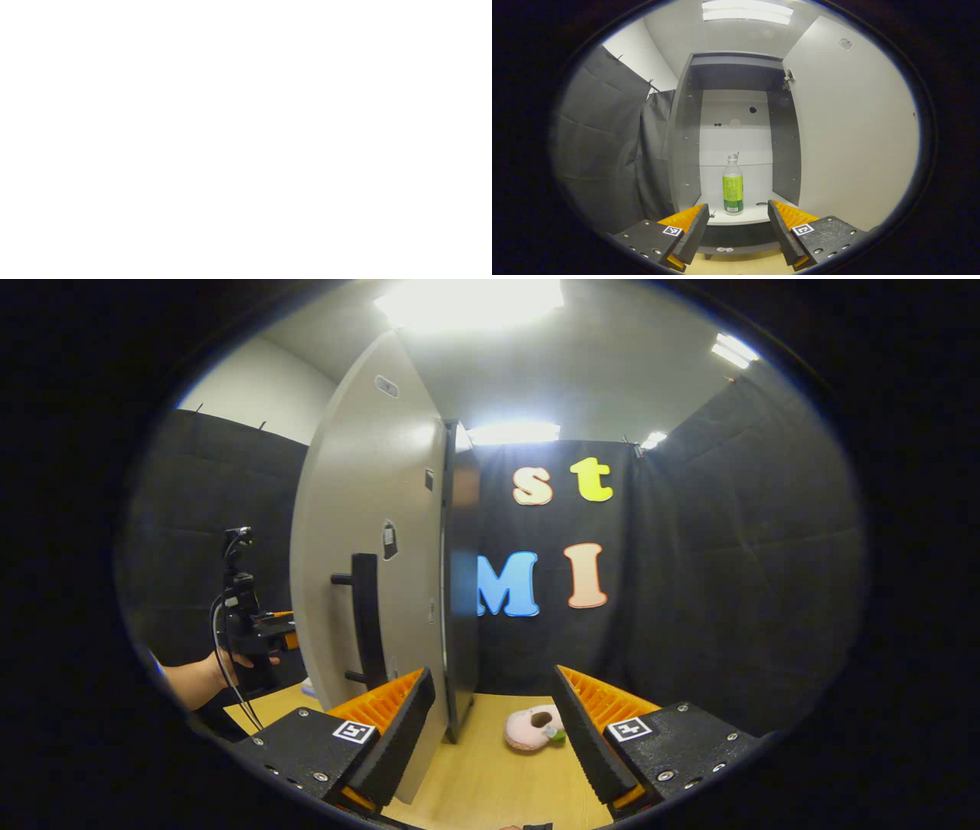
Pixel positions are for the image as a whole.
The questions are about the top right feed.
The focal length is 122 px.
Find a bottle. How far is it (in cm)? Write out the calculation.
Position in the image: (733, 184)
Opposite edges: (722, 183), (743, 183)
Size in pixels = 743 - 722 = 21 px
Physical size ≈ 6.3 cm
Distance = focal length · physical size / size in pixels = 122 · 6.3 / 21 = 36.6 cm
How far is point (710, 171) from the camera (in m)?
0.565
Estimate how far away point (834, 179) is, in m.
0.184
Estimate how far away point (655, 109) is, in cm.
105.5
